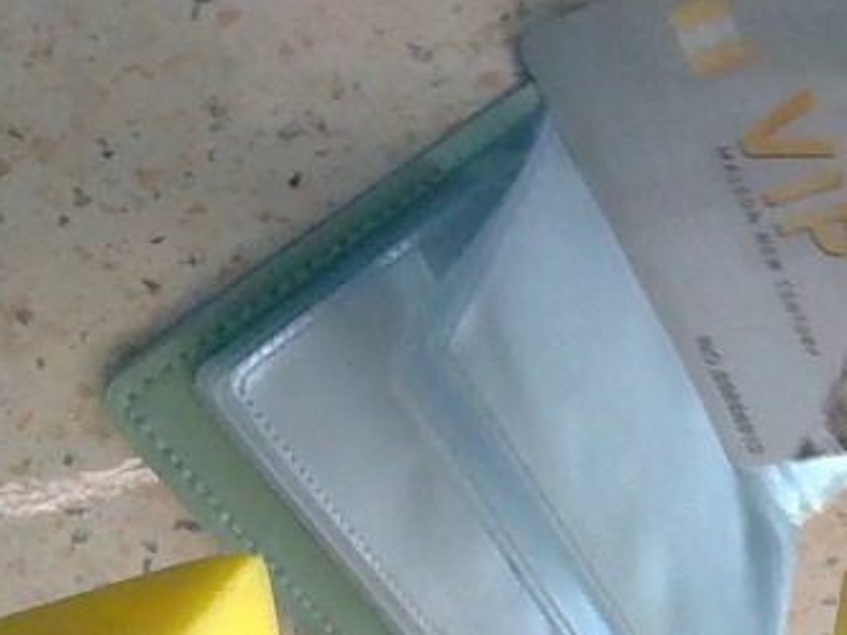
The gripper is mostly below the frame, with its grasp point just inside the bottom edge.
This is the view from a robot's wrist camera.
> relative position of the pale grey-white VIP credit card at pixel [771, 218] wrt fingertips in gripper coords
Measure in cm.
3.3 to the right, 0.7 up, 7.0 forward
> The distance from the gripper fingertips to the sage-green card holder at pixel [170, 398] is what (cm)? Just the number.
7.6
